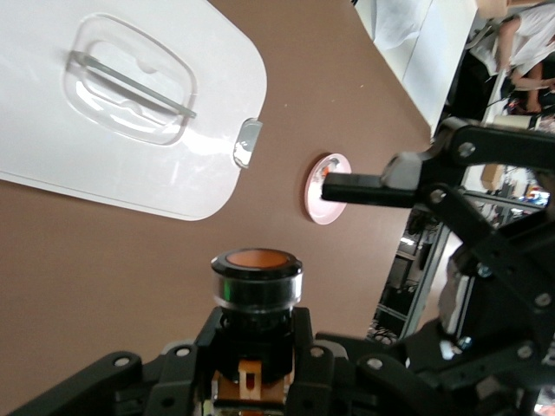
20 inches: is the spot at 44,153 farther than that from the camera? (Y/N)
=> N.
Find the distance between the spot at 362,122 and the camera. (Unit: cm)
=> Estimated at 91.9 centimetres.
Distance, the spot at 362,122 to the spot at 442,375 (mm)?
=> ~820 millimetres
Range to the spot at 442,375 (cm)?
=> About 18.2 centimetres.
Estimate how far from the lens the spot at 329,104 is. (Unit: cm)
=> I'd say 79.2 centimetres.
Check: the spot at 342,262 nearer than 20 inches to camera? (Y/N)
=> N.
